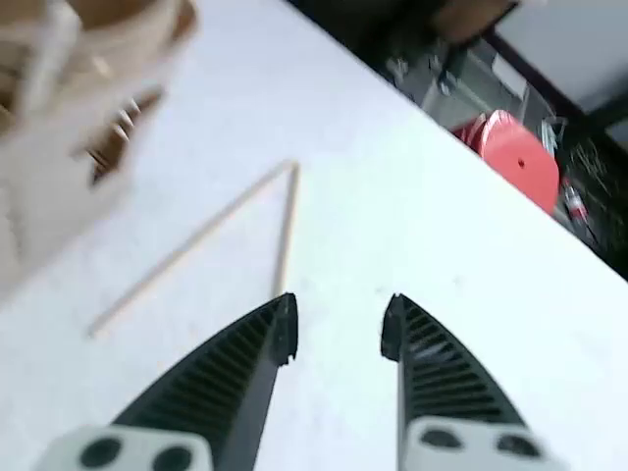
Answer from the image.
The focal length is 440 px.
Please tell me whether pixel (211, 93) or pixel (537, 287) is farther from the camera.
Pixel (537, 287).
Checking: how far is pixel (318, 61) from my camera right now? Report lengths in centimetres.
40.1 cm.
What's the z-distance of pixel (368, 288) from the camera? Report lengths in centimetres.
35.4 cm.
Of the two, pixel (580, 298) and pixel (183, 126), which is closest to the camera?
Pixel (183, 126).
